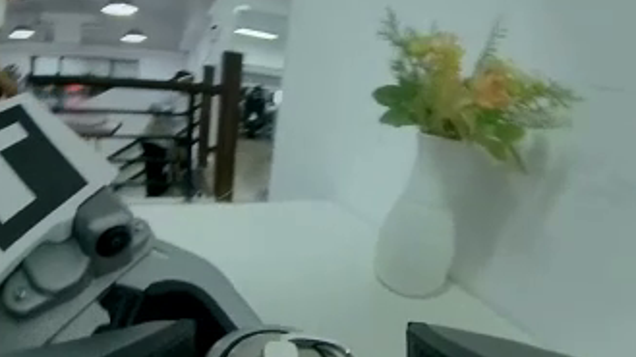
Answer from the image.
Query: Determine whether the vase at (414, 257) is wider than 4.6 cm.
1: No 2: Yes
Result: 2
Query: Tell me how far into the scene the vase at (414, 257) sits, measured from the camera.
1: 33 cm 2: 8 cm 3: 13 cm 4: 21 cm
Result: 1
